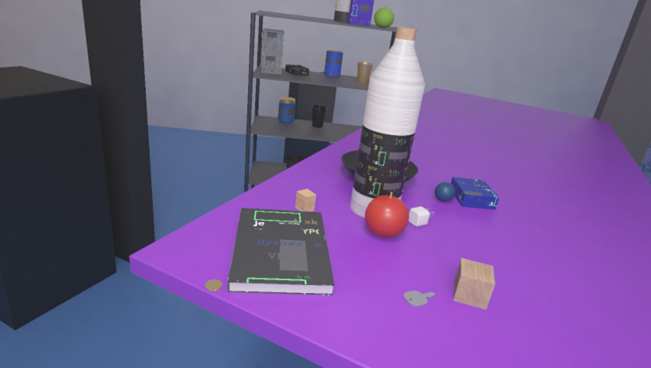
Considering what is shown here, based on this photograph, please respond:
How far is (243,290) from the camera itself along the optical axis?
0.505 m

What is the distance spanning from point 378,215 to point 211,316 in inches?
51.98

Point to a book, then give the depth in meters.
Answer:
[280, 254], 0.562 meters

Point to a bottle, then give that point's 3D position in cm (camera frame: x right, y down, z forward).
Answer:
(388,123), at (9.9, -9.4, 64.6)

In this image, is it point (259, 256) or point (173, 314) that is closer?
point (259, 256)

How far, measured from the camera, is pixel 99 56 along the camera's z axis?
5.282ft

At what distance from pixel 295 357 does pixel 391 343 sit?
123.1cm

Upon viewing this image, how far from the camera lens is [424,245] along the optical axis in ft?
2.152

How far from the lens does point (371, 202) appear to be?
652 millimetres

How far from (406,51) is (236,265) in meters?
0.397

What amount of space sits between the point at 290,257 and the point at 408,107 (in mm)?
290

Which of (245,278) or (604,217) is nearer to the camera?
(245,278)

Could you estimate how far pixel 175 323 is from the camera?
166.1 centimetres

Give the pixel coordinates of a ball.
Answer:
[444, 192]

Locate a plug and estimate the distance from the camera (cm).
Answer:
(420, 216), 69.7 cm

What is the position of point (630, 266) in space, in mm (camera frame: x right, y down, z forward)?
(495, 134, 671)

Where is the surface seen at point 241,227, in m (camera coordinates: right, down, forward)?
(-0.125, 0.064, 0.613)

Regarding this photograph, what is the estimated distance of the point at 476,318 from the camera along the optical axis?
1.675ft

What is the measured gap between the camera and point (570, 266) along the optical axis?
2.130 ft

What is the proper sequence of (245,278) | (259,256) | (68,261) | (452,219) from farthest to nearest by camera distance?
(68,261) > (452,219) > (259,256) > (245,278)

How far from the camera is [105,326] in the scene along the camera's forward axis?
1.606 m
